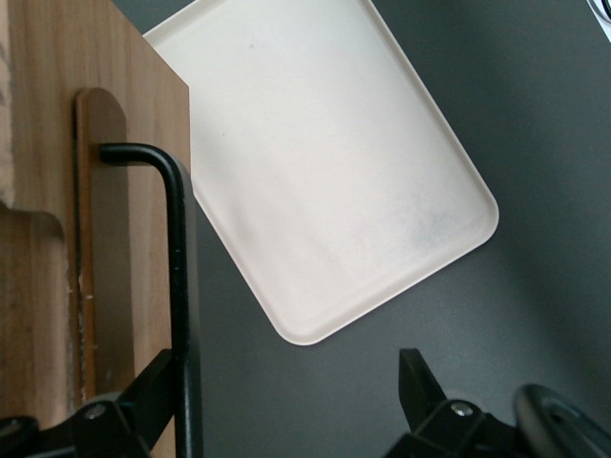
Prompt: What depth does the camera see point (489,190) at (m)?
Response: 0.392 meters from the camera.

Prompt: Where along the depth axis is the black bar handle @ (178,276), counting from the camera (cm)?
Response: Approximately 13.1 centimeters.

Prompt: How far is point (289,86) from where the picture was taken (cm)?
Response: Looks like 39.8 centimeters.

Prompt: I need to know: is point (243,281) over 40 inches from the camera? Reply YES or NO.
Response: NO

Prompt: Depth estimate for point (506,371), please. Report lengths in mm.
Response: I'd estimate 395 millimeters.

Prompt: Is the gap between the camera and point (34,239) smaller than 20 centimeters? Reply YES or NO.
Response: YES

